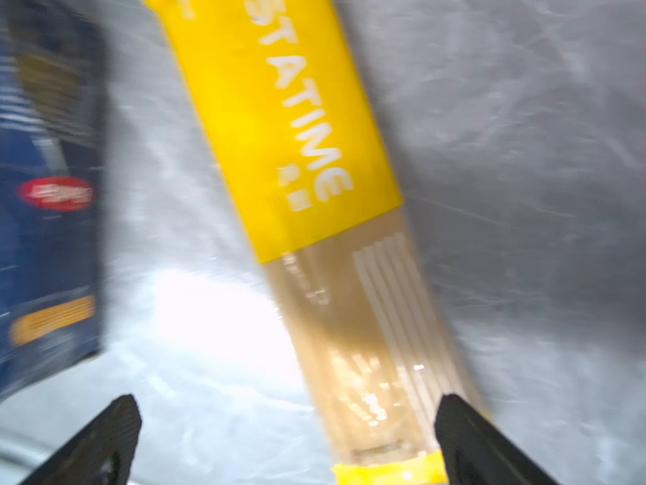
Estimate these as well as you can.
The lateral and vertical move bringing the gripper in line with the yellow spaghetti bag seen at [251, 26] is 14 millimeters left and 104 millimeters up.
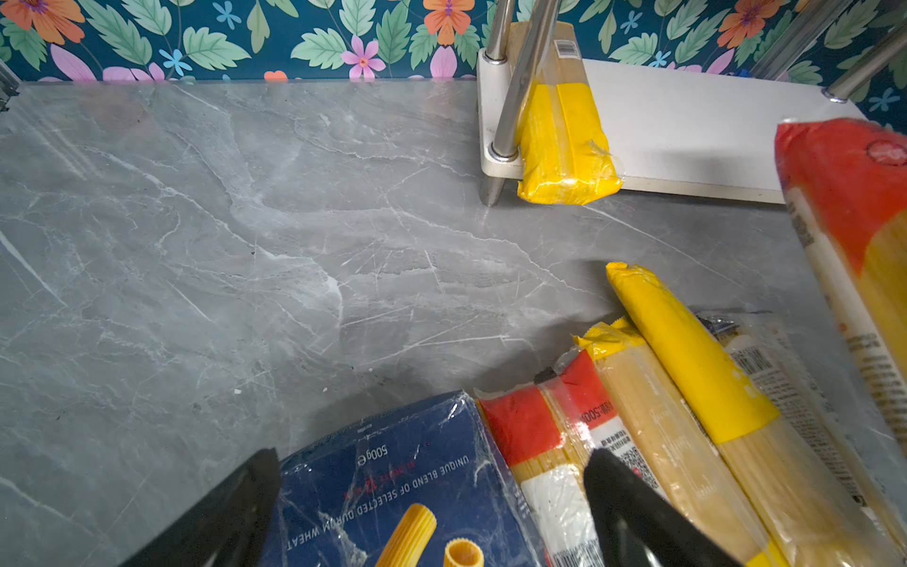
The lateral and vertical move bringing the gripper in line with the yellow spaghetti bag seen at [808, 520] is 233 millimeters right and 126 millimeters down.
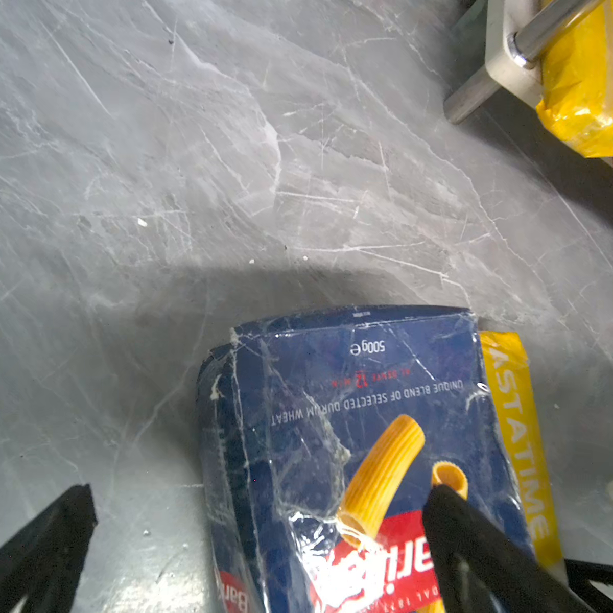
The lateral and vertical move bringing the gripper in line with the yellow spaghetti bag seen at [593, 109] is 224 millimeters right and 96 millimeters up.
